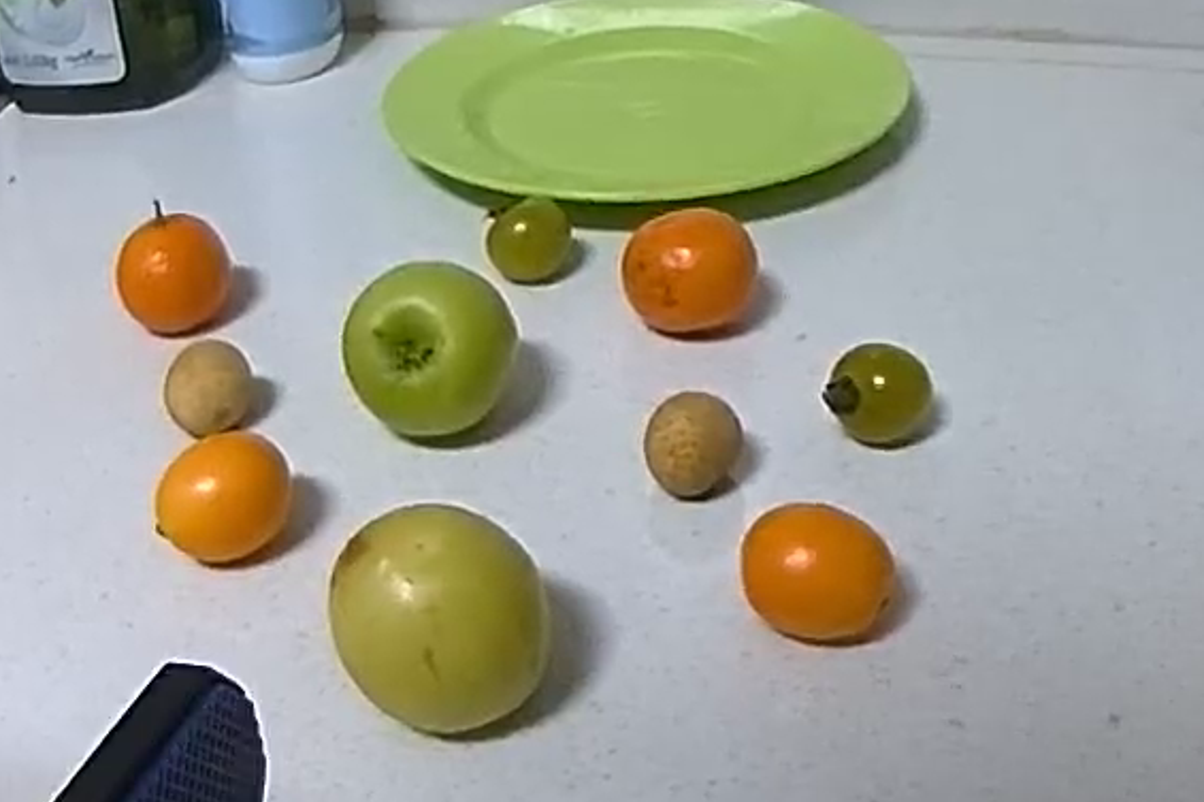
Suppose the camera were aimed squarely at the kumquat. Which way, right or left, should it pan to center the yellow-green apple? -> left
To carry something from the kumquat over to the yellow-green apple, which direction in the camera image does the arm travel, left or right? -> left
